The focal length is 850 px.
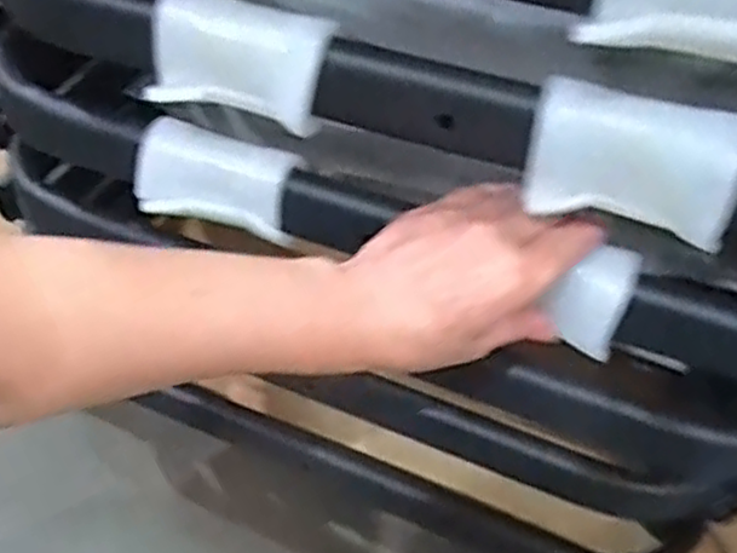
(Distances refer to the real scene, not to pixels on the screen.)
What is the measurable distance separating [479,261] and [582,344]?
0.082m

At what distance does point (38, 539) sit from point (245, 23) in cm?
52.1

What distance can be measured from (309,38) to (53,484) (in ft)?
1.713

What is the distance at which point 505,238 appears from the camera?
37.7 centimetres

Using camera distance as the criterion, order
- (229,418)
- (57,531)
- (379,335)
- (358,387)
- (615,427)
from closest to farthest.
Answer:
(379,335) < (615,427) < (358,387) < (229,418) < (57,531)

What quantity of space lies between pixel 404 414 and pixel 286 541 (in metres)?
0.250

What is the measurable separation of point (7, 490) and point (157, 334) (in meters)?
0.507

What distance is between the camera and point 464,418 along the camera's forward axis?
1.783ft

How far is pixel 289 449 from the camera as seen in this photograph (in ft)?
2.013

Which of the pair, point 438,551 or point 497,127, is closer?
point 497,127

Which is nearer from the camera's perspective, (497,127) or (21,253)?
(21,253)

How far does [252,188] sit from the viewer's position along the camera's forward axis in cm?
44.2

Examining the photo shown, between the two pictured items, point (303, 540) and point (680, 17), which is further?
point (303, 540)

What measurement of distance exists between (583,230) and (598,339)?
0.052 m

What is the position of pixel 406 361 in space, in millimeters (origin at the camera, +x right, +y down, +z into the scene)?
(16, 36, 363)

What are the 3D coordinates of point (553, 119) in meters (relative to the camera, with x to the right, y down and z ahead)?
(0.075, -0.064, 0.356)

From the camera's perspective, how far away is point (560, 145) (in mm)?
360

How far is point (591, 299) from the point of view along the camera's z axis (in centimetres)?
40.5

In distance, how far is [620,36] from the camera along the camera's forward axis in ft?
1.011

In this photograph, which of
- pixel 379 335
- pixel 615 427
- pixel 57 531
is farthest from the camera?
pixel 57 531

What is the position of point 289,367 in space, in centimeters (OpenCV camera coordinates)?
(-3.2, 3.7, 34.1)

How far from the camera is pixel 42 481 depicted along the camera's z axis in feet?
2.387

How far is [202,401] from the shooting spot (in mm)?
629
